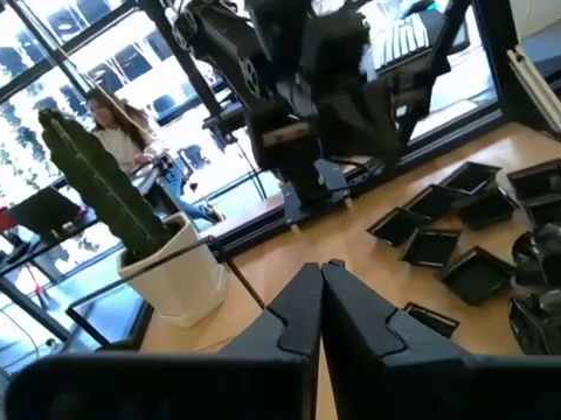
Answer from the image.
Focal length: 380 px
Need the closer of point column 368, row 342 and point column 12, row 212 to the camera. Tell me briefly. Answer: The nearer one is point column 368, row 342.
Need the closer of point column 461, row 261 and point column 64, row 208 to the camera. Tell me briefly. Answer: The nearer one is point column 461, row 261.
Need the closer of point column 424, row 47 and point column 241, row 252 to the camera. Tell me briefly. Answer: The nearer one is point column 241, row 252.
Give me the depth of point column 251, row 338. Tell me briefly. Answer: The depth is 62 mm.
